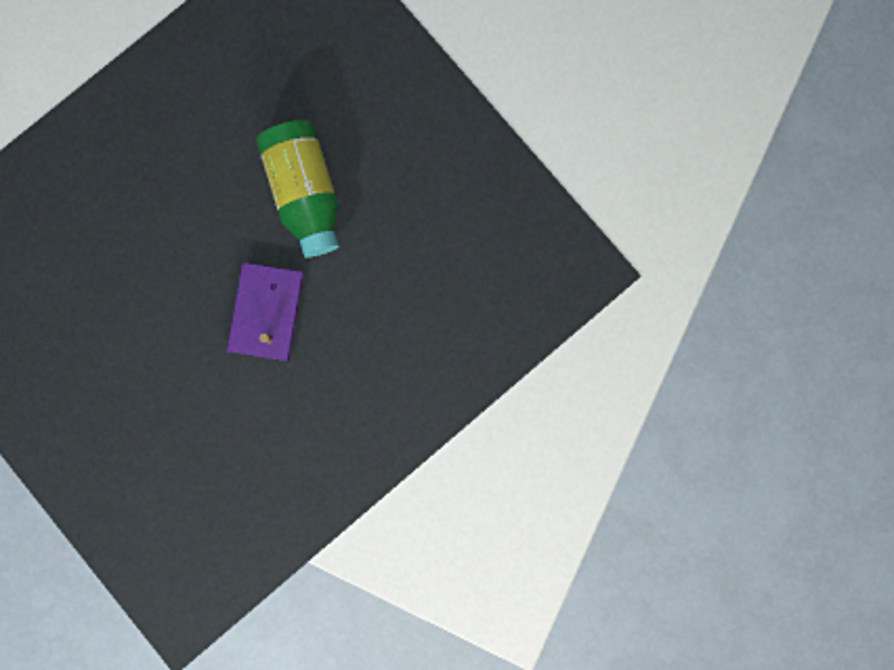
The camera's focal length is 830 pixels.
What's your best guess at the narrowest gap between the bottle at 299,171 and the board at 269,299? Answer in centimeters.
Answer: 1.4
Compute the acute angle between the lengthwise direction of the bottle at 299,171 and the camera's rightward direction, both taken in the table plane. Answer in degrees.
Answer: 72
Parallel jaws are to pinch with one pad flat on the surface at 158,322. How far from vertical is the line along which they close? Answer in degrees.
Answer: 0
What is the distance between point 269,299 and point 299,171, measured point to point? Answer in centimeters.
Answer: 11.2
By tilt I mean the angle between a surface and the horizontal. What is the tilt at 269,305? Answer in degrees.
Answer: 0
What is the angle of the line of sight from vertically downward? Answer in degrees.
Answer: 3
